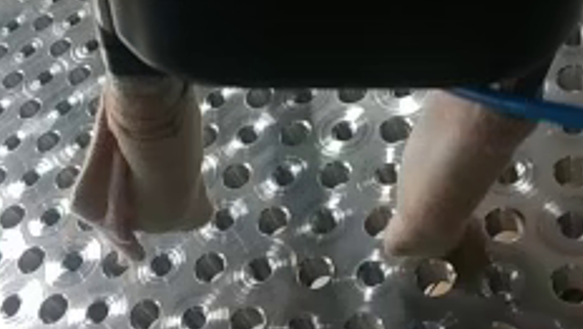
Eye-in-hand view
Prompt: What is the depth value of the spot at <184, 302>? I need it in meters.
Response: It's roughly 0.187 m from the lens.

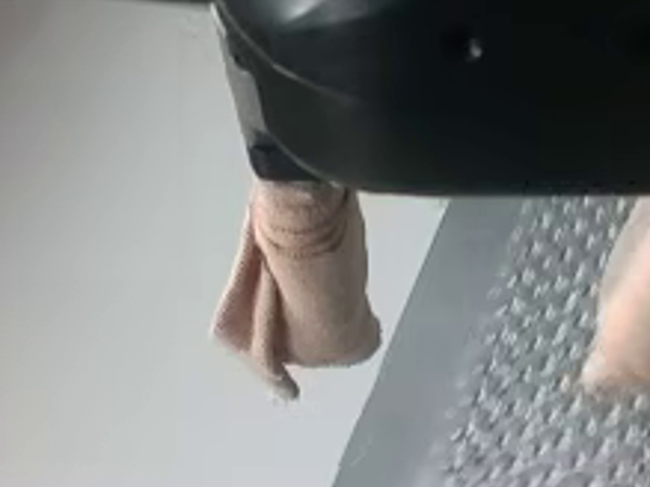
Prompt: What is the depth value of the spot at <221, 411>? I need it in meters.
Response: It's roughly 0.539 m from the lens.

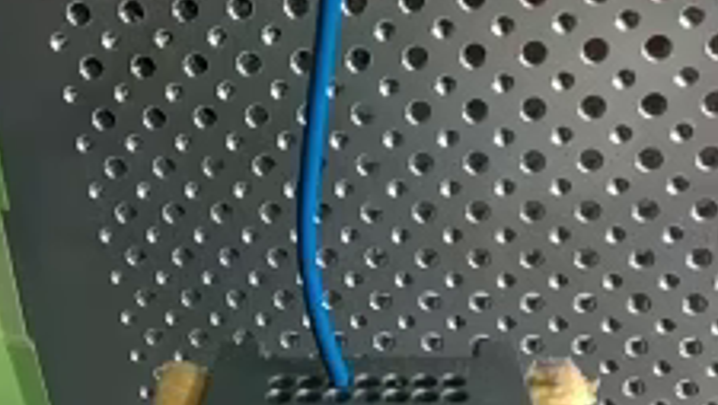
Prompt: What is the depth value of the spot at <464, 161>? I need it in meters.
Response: It's roughly 0.350 m from the lens.

